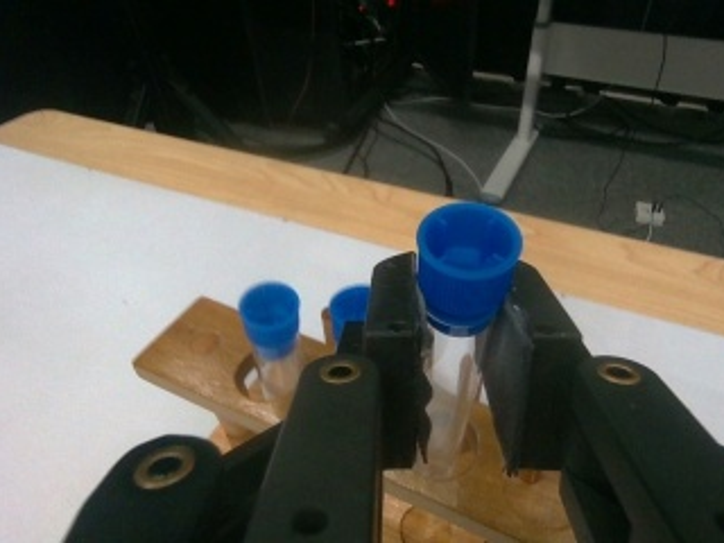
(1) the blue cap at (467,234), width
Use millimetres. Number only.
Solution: 15
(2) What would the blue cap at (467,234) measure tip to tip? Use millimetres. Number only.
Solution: 22
